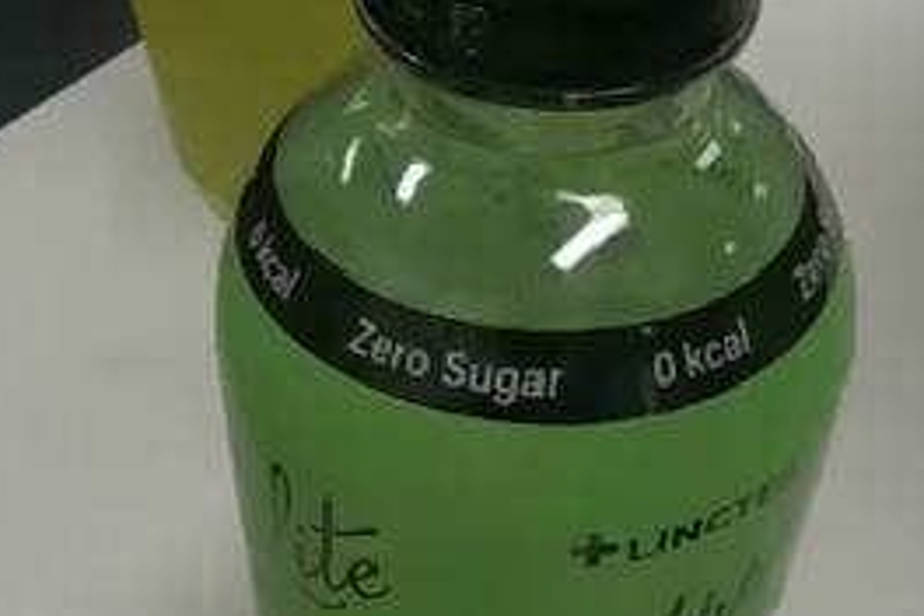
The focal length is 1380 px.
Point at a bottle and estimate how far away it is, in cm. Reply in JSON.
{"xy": [530, 390], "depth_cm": 11.1}
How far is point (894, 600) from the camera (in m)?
0.290
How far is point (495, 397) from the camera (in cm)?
11.1
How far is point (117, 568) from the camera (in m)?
0.302
